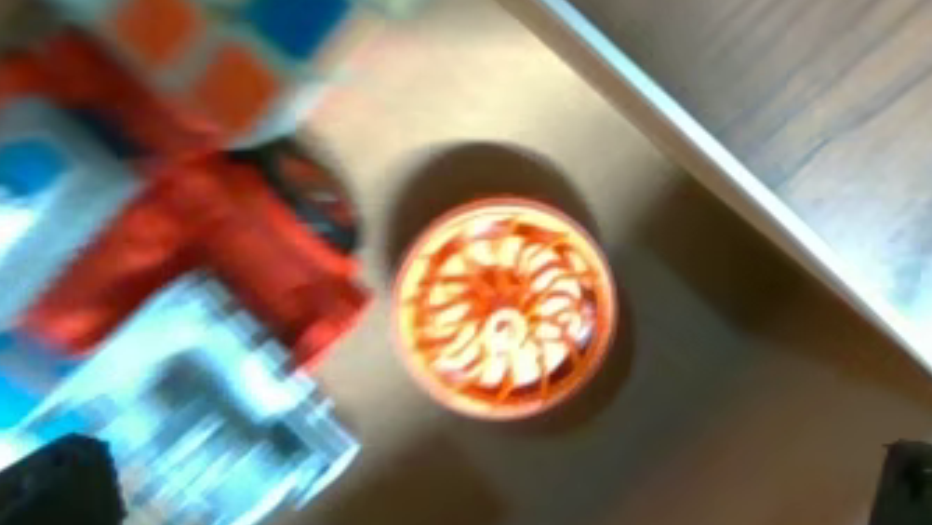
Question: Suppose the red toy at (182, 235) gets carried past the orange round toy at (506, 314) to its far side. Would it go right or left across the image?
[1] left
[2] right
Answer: 2

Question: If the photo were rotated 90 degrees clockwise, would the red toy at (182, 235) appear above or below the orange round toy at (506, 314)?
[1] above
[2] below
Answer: 1

